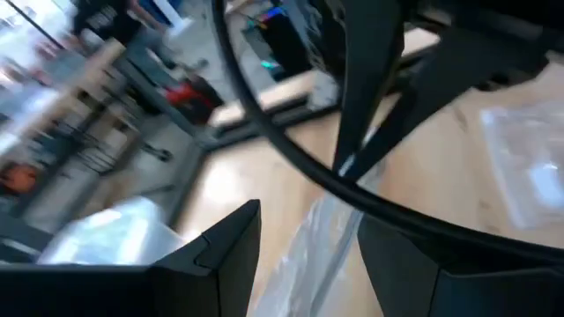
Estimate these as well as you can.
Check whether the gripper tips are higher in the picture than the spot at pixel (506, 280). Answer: yes
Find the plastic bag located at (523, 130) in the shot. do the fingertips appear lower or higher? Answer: lower
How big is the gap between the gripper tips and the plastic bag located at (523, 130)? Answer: 13 in
